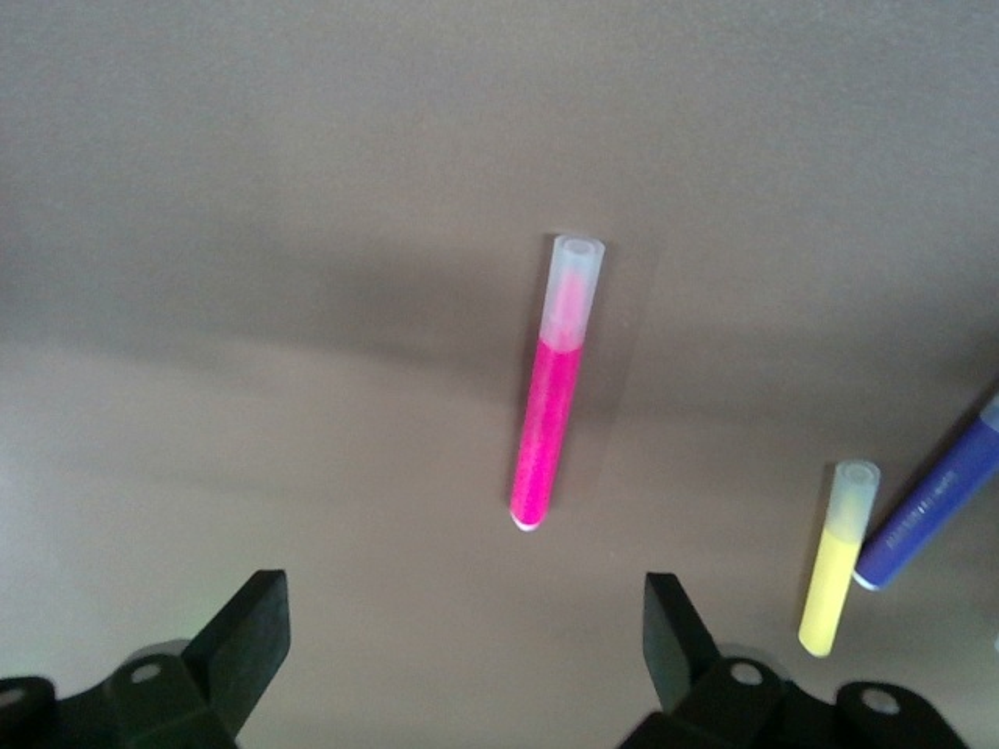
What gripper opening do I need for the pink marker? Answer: around 1.6 centimeters
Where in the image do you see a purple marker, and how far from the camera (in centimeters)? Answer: (932, 512), 23.7 centimeters
